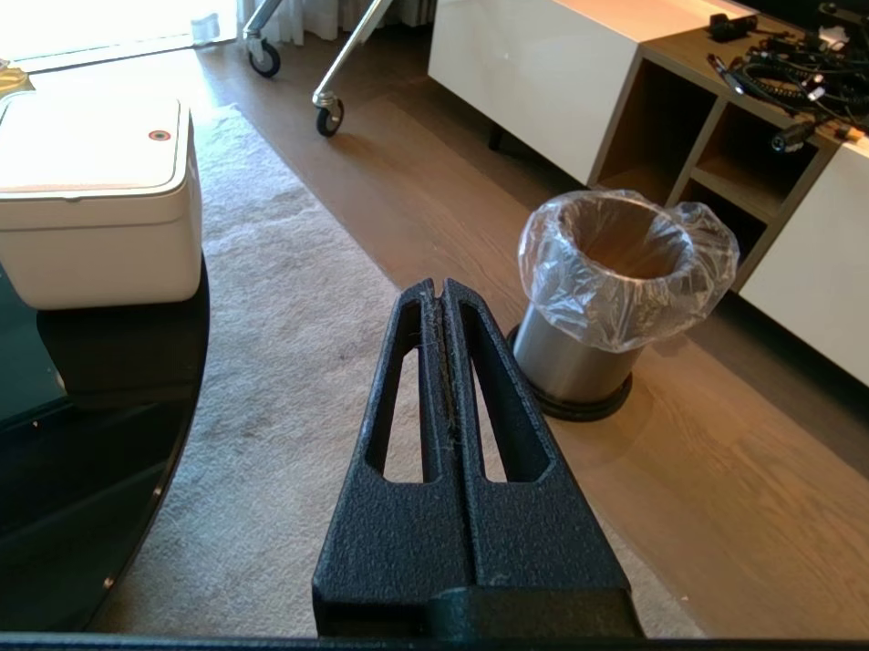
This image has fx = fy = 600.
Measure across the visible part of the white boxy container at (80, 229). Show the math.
Physical size ~ 16.6 cm
Edges: (80, 99), (80, 306)
Size in pixels = 306 - 99 = 207 px
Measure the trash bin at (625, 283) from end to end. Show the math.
Physical size ~ 36.0 cm
Edges: (611, 413), (635, 193)
Size in pixels = sqrt((635 - 611)**2 + (413 - 193)**2) = 221 px
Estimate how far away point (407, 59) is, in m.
1.94
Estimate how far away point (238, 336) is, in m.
1.06
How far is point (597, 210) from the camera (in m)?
0.90
